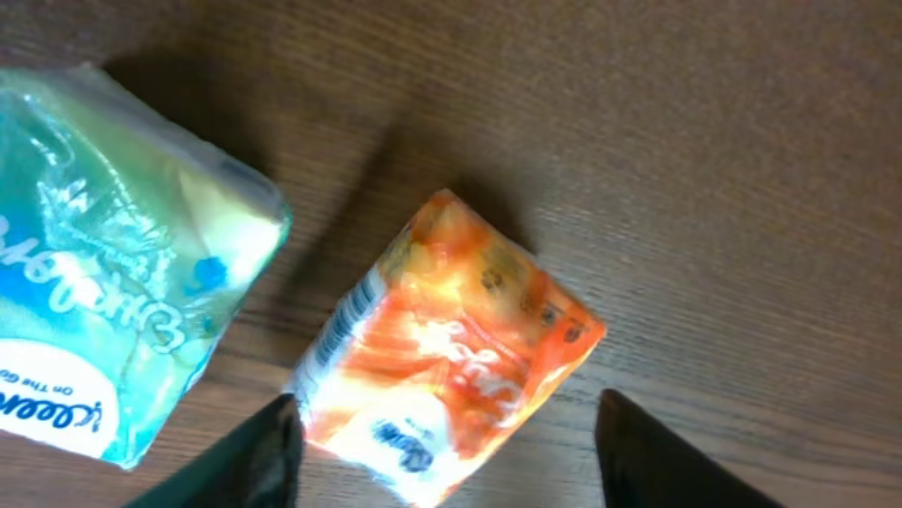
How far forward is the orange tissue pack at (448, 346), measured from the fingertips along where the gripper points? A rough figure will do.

2 cm.

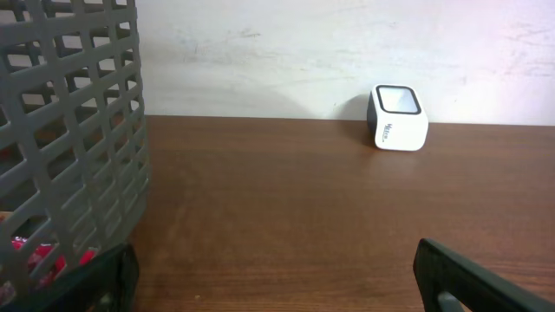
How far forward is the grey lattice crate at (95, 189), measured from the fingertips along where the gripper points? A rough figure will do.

12 cm.

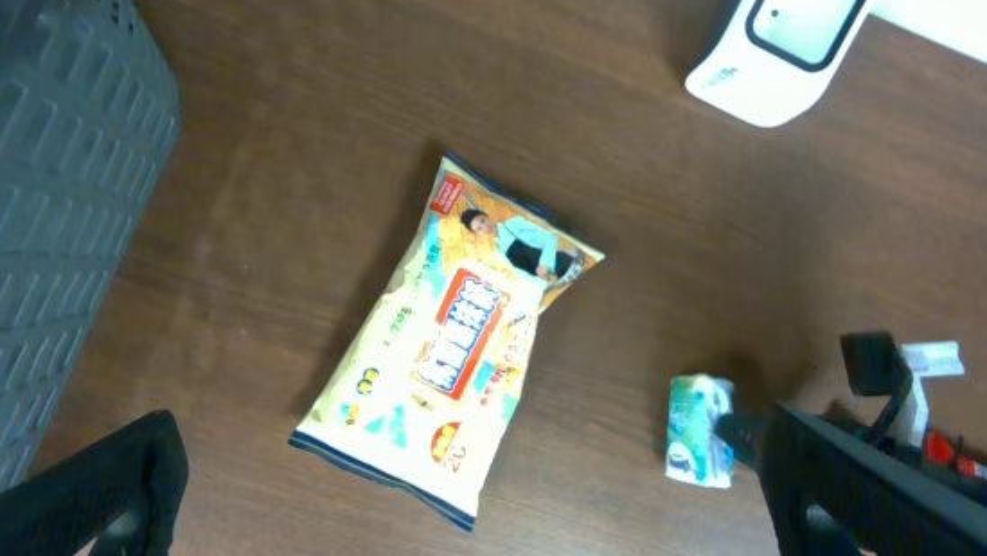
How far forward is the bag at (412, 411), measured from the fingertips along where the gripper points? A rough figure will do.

23 cm.

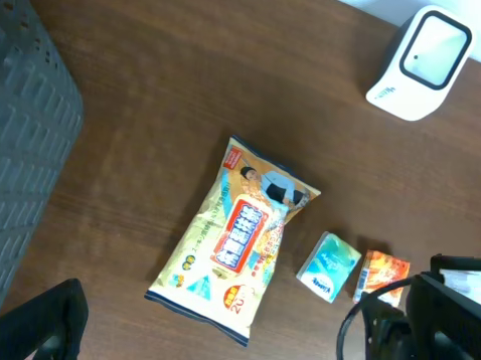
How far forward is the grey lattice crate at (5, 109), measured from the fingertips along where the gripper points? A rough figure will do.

16 cm.

